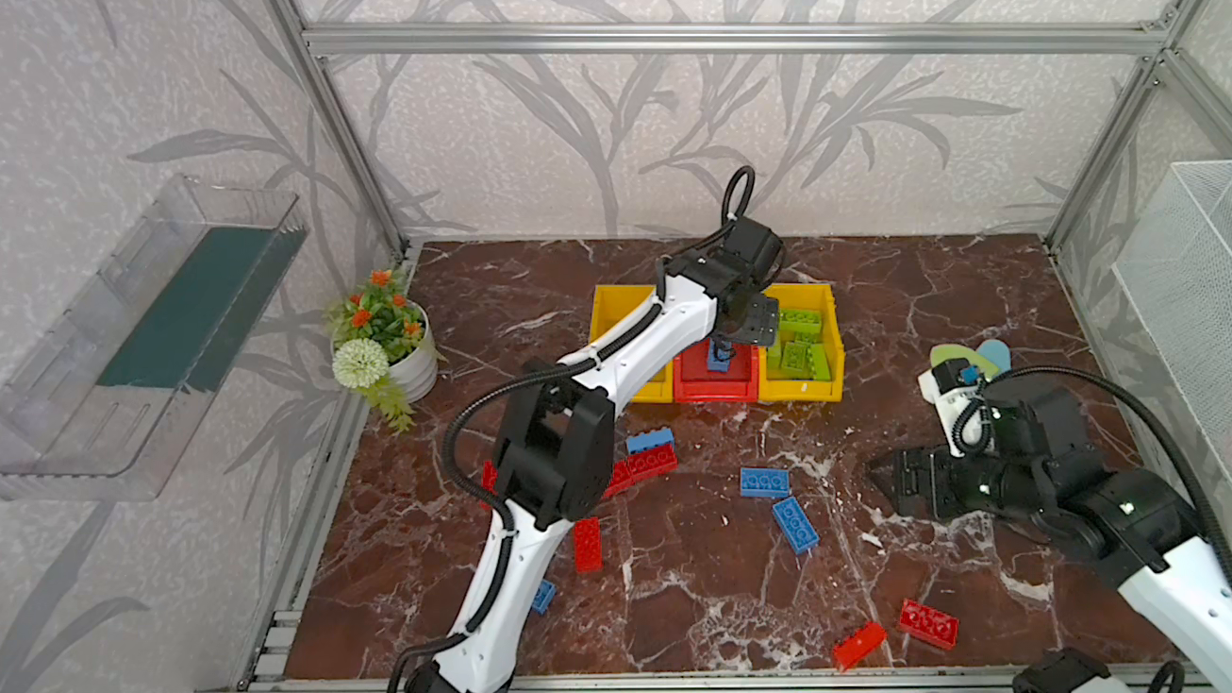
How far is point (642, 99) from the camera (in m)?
1.064
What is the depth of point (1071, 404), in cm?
55.7
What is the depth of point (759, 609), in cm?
83.7
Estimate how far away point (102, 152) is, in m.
0.669
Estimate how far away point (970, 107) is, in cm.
107.3
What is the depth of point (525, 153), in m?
1.135
